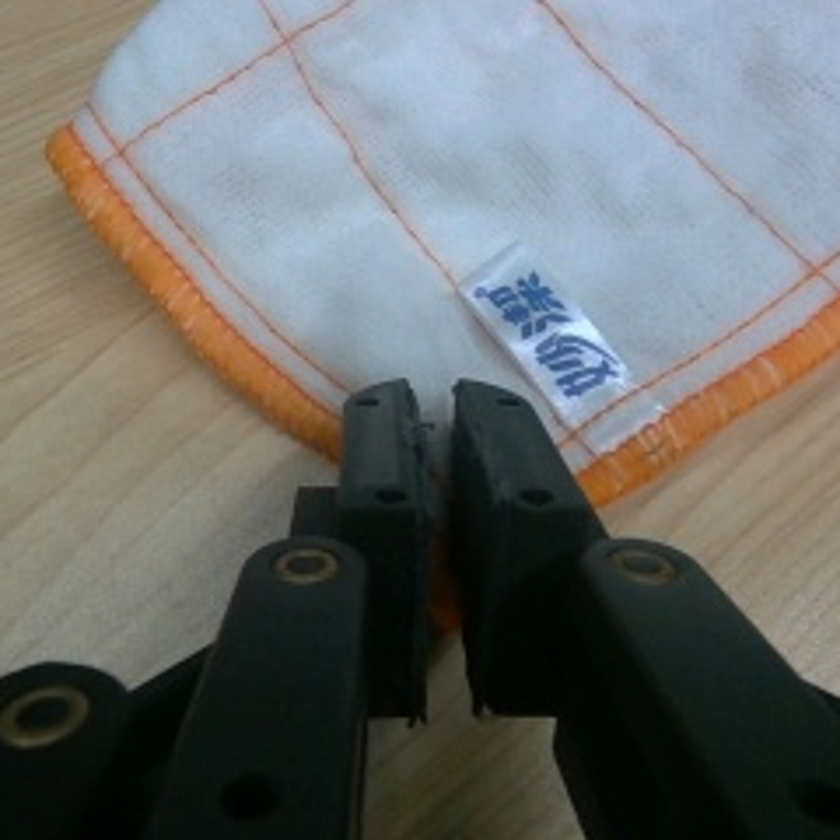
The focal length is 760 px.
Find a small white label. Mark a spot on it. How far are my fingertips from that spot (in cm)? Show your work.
Where the fingertips would meet: pixel (425, 471), depth: about 11.4 cm
Small white label: pixel (547, 334), depth: about 10.4 cm
Forward = object depth - fingertip depth = 10.4 - 11.4 = -1.0 cm
Right of the fingertips: about 1.6 cm
Down from the fingertips: about -1.9 cm
Distance = sqrt(forward^2 + right^2 + down^2) = sqrt((-1.0)^2 + 1.6^2 + (-1.9)^2) = 2.7 cm
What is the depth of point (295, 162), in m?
0.12
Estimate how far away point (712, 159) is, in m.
0.12
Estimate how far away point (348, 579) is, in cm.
6.7
